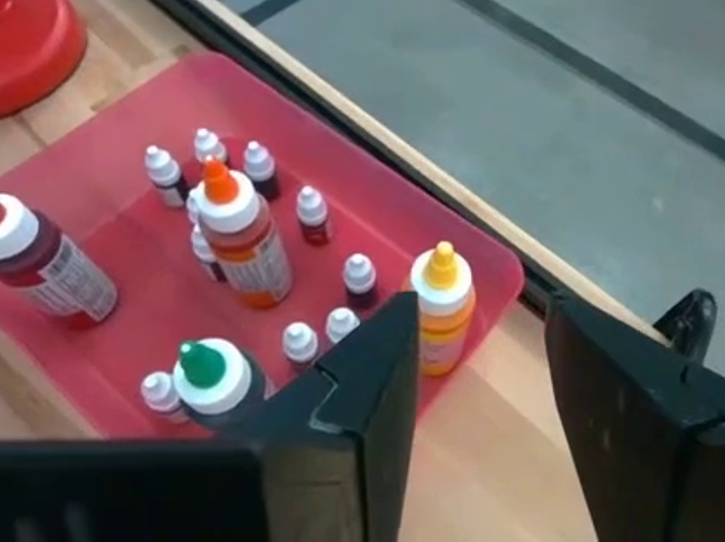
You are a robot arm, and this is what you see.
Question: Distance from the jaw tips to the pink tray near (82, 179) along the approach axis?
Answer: 228mm.

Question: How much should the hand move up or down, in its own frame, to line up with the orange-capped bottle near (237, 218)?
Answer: Down: 34mm.

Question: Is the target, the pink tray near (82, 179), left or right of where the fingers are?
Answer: Left.

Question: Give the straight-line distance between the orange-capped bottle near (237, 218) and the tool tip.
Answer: 190mm.

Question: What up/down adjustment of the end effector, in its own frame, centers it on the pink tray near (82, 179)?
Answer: Down: 36mm.

